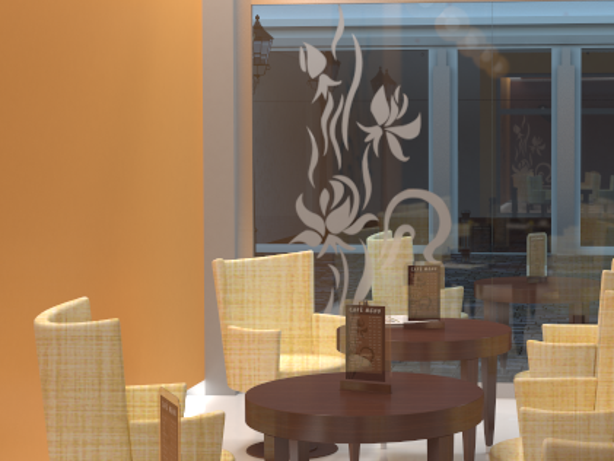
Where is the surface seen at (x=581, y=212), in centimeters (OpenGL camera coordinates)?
(171, 11, -795)

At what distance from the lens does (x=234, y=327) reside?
662 centimetres

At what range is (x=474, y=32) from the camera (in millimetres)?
8032

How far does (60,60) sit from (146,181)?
51.4 inches

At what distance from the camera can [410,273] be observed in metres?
6.41

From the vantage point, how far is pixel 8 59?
563 centimetres

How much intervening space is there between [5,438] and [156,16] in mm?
2798

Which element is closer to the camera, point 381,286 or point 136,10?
point 136,10

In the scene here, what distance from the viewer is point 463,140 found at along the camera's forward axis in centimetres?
809

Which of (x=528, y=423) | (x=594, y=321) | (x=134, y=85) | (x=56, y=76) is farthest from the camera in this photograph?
(x=594, y=321)

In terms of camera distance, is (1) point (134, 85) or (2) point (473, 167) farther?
(2) point (473, 167)

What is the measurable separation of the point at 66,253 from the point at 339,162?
8.10 ft

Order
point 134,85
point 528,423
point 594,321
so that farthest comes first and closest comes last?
point 594,321, point 134,85, point 528,423

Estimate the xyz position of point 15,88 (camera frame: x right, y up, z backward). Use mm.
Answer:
(-1239, 611, -5702)

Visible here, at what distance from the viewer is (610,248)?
7.93 metres

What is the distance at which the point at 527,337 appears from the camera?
26.5ft

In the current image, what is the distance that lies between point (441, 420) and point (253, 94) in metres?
4.32

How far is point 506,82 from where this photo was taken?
26.3 feet

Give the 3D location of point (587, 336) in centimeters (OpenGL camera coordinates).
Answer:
(142, -54, -648)

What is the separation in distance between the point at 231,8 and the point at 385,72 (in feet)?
3.48

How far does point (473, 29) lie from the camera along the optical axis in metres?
8.03

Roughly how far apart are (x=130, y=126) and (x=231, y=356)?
54.7 inches

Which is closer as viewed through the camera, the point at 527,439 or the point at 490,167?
the point at 527,439
